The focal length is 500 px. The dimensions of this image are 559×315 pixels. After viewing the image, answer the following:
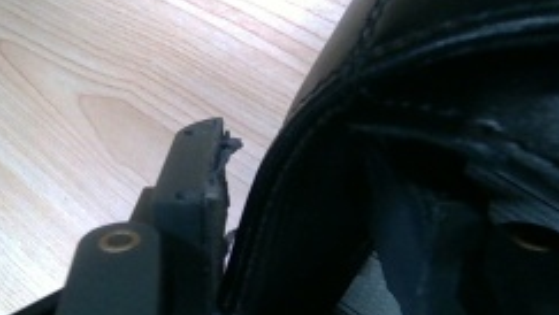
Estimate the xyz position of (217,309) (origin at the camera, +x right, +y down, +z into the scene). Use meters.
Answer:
(-0.010, 0.024, 0.079)

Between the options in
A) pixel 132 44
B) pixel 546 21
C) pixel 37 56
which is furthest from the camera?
pixel 37 56

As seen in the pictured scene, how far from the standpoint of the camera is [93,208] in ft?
0.652

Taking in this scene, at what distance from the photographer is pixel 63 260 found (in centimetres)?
20.6

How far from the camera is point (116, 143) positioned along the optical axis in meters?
0.194

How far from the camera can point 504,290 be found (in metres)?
0.064

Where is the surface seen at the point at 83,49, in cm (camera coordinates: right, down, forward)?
(-8.0, -4.4, 20.0)

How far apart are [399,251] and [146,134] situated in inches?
5.06

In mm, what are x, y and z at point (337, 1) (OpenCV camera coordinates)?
(18, -49, 156)

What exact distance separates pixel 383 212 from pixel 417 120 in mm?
26

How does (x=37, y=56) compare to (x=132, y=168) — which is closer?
(x=132, y=168)

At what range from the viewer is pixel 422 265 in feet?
0.245

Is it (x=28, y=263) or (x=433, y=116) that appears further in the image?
(x=28, y=263)

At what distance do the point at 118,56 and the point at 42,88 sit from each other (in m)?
0.044

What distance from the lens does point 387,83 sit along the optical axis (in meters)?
0.062

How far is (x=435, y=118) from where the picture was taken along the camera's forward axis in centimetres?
6.3

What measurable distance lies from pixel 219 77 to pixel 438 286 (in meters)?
0.118

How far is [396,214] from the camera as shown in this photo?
0.081 metres

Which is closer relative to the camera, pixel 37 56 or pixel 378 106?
pixel 378 106

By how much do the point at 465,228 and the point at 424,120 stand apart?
1.9 centimetres

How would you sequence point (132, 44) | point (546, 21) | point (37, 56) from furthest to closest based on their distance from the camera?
1. point (37, 56)
2. point (132, 44)
3. point (546, 21)

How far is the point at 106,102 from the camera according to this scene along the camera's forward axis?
19.5cm

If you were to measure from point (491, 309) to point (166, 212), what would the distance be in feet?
0.147
